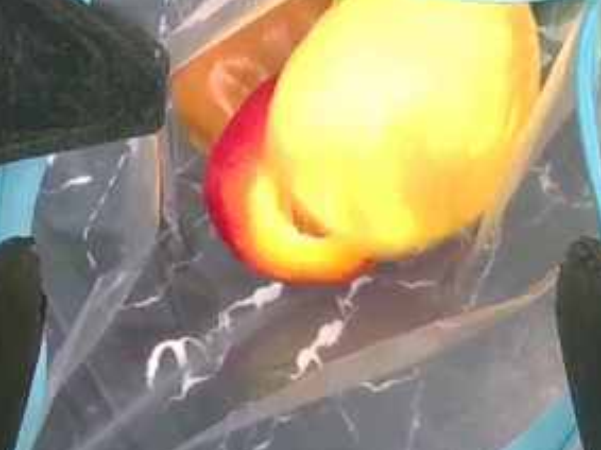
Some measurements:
How far away from the viewer does the point at [52, 90] sit? Use m.
=> about 0.144 meters
The point at [60, 164]: how much farther than the point at [81, 56]? Use m.
=> about 0.031 meters
is the point at [595, 285] more distant from the lens than the point at [279, 323]
=> no
Next: the point at [338, 291] or the point at [73, 198], which is closer to the camera?
=> the point at [73, 198]
What's the 3D distance the point at [81, 56] to the point at [52, 90]? Use m.
=> about 0.007 meters
